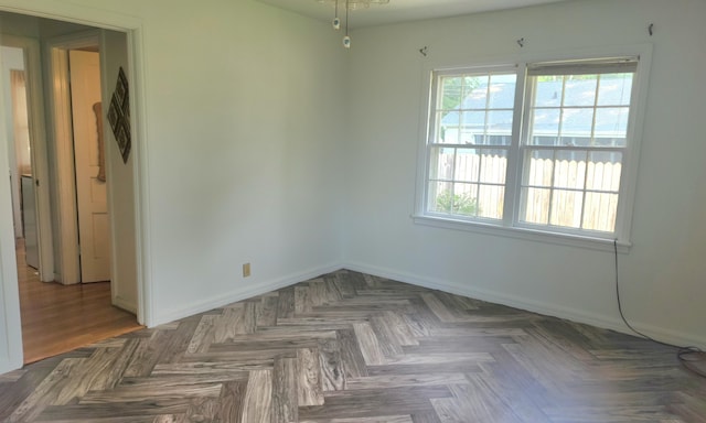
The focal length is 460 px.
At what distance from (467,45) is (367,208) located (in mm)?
1889

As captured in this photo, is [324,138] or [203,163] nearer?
[203,163]

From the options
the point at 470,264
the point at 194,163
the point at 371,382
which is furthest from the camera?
the point at 470,264

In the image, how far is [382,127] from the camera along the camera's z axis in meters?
4.75

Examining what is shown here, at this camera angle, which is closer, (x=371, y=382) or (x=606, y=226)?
(x=371, y=382)

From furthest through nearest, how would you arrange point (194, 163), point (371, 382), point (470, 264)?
1. point (470, 264)
2. point (194, 163)
3. point (371, 382)

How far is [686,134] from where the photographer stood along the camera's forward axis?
3244 mm

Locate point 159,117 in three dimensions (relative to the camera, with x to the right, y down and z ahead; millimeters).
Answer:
(-1387, -676, 3314)

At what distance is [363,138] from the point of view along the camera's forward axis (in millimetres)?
4898

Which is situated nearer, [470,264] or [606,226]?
[606,226]

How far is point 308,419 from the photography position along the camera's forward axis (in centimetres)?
244

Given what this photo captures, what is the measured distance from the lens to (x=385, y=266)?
493cm

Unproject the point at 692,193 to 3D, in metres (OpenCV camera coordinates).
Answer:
(2.39, -0.13, 3.27)

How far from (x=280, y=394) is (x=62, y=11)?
8.52ft

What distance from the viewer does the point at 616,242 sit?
141 inches

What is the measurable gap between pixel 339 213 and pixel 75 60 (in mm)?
2872

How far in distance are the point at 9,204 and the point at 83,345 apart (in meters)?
1.08

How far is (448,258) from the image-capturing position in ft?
14.7

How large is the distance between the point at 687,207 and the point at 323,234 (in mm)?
3175

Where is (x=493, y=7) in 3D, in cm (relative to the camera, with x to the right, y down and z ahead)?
(116, -169, 383)

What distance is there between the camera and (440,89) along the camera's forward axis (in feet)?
14.5

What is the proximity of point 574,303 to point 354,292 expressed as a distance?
1914 millimetres

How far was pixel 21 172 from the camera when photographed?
249 inches
